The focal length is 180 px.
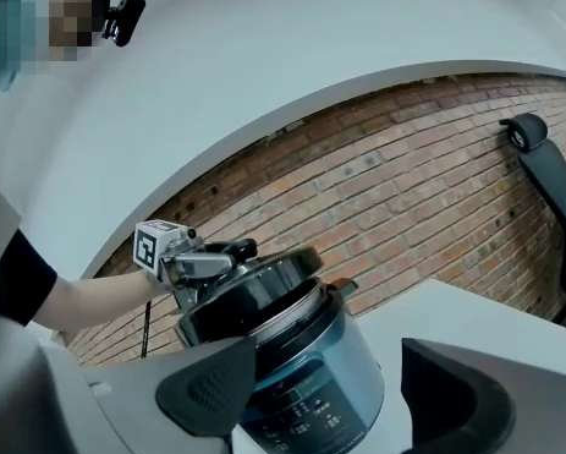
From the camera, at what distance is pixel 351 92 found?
52.2cm

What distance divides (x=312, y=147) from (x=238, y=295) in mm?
569

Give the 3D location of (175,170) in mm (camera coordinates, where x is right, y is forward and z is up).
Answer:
(-350, 577, 184)

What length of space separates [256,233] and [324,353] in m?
0.504

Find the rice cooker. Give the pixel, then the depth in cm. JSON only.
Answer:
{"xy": [311, 400], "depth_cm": 13.0}

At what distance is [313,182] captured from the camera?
600 millimetres

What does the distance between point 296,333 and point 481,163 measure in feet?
2.834

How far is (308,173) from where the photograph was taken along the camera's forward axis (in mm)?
607

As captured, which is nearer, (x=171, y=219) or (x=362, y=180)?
(x=362, y=180)

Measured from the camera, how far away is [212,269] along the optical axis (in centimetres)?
25.1

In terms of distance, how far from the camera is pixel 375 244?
53.1cm

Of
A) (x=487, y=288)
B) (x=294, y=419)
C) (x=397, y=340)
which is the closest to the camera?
(x=294, y=419)

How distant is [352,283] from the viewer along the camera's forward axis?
9.91 inches

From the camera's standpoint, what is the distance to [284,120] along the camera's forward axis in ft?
1.865

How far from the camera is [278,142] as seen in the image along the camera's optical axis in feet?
2.113

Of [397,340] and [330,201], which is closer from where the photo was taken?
[397,340]

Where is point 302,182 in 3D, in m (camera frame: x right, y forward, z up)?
(0.062, 0.610, 0.147)

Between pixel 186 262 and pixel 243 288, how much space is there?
0.130 m

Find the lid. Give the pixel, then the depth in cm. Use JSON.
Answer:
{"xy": [254, 283], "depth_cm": 18.2}
